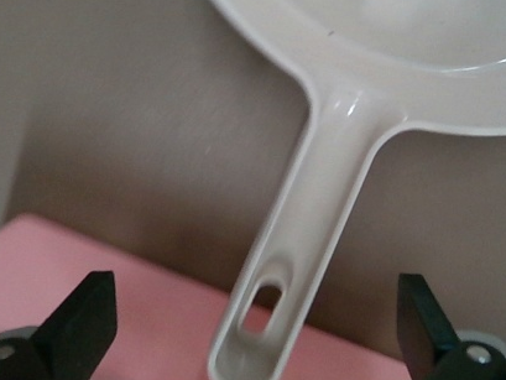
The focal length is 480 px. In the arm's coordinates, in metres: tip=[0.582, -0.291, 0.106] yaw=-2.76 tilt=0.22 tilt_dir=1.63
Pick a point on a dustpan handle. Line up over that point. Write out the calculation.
Dustpan handle: pixel (296, 239)
Where the gripper would land: (262, 271)
Gap right in the image ≈ 0.013 m
Gap up in the image ≈ 0.011 m
Image right, in the arm's axes = (cos(yaw), sin(yaw)) = (cos(-2.76), sin(-2.76)) = (-0.928, -0.372)
Image up, in the arm's axes = (-sin(yaw), cos(yaw)) = (0.372, -0.928)
Move = gap right · image right + gap up · image up = 0.013 · (-0.928, -0.372) + 0.011 · (0.372, -0.928) = (-0.008, -0.015) m
Goal = tip + move = (0.582, -0.291) + (-0.008, -0.015) = (0.574, -0.306) m
Length of the move = √((-0.008)² + (-0.015)²) = 0.017 m
Lined up before the move (within 0.02 m)? 0.017 < 0.02, so yes
